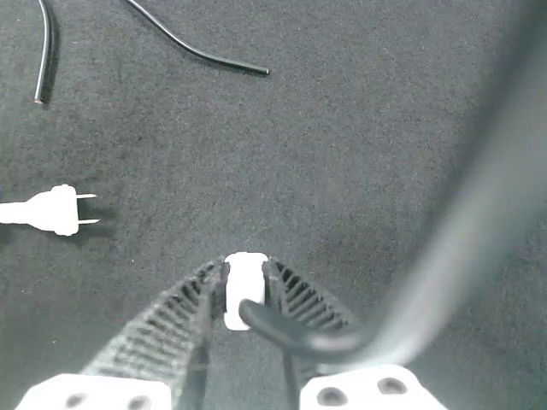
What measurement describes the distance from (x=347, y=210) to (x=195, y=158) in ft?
0.273

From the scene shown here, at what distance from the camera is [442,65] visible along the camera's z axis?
0.215 m

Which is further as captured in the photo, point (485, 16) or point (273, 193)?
point (485, 16)

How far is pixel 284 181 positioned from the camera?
0.659ft

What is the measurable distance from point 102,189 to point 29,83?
0.235 feet

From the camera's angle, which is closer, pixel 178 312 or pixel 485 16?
pixel 178 312

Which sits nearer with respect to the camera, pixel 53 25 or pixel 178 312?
pixel 178 312

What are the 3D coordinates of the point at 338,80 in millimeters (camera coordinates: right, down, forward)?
(38, -65, 213)

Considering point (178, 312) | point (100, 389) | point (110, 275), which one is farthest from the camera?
point (110, 275)

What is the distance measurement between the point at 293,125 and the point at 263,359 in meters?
0.118

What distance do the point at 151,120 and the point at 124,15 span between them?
64mm

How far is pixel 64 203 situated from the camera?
19.1cm

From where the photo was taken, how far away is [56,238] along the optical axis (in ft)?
0.632

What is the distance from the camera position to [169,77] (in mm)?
211

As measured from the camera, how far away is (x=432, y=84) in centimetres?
21.3

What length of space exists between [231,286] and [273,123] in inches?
4.43

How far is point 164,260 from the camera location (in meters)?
0.192

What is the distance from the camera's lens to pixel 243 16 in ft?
0.718

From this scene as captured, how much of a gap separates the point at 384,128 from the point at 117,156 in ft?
0.462

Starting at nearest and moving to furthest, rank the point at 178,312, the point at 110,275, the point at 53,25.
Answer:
the point at 178,312, the point at 110,275, the point at 53,25

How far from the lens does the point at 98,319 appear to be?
0.610 ft

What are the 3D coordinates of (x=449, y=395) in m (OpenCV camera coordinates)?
(0.085, 0.092, 0.182)

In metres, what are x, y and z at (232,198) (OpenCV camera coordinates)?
(-0.018, 0.000, 0.199)
